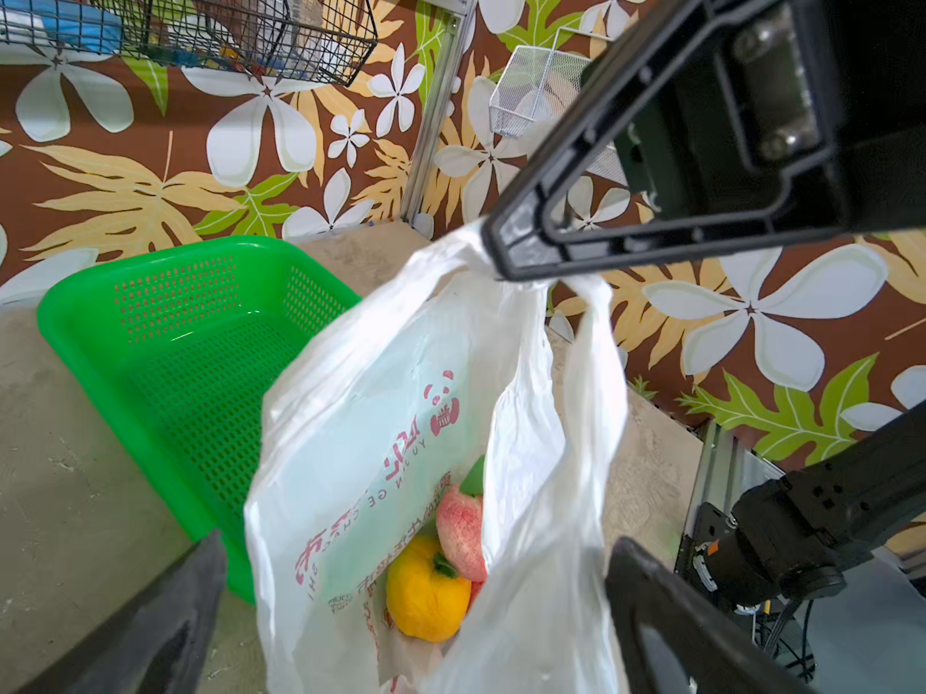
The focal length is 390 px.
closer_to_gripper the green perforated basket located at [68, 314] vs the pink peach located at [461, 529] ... pink peach
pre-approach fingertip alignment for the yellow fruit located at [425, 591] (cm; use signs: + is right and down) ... (0.3, 21.0)
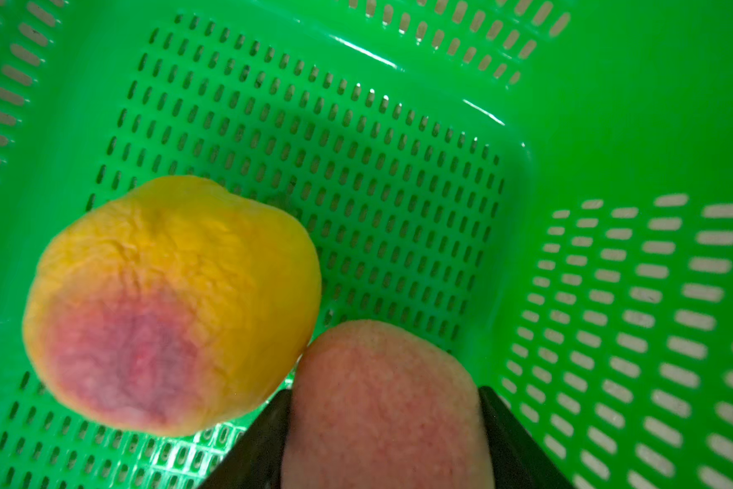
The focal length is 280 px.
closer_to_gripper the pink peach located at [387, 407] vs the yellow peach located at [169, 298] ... pink peach
